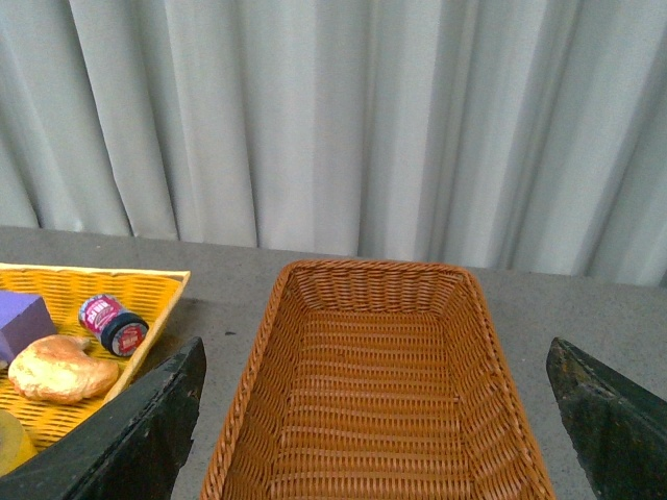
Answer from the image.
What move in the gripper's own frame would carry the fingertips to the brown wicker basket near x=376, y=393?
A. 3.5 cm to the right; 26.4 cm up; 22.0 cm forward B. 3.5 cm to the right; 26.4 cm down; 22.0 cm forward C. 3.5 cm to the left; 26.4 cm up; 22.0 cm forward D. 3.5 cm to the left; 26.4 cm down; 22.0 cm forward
B.
